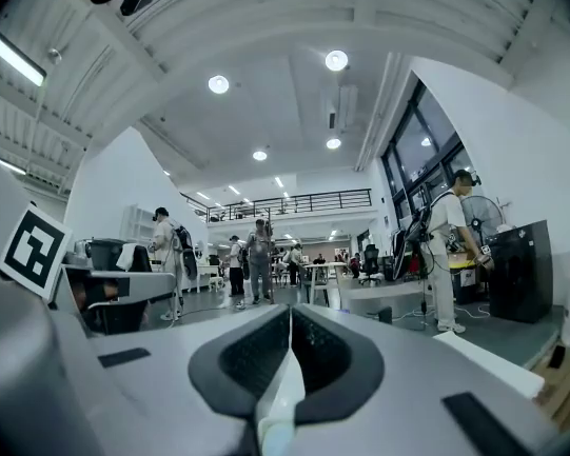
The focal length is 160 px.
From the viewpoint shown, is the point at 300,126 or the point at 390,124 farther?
the point at 300,126

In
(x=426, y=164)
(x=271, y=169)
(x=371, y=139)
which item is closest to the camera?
(x=426, y=164)

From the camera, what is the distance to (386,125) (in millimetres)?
3848

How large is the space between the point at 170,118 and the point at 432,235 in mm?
6834

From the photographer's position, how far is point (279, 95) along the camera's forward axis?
146.89 inches

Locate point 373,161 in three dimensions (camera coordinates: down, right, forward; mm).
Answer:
(-2601, 3470, 5441)

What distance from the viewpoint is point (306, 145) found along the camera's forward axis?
5.623 meters

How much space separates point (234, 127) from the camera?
4.681 m

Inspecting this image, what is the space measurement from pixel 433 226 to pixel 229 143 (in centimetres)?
624.5

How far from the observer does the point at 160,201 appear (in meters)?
3.378

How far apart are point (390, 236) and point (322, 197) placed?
3.045m

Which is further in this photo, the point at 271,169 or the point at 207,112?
the point at 271,169

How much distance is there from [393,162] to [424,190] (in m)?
1.958

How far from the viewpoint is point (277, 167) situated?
21.824 ft

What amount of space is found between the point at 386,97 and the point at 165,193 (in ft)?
21.299

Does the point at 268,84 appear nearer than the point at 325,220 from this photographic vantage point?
Yes

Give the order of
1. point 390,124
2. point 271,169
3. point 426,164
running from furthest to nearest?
point 271,169 > point 390,124 > point 426,164

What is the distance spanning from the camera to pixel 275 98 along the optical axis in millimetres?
3817

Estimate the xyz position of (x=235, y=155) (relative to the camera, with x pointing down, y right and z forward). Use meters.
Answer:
(-2.897, -1.993, 5.859)

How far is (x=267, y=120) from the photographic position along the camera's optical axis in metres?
4.531

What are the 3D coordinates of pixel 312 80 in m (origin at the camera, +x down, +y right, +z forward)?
(-3.973, 0.715, 3.289)

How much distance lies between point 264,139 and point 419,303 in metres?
6.323

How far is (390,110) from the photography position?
11.027 feet
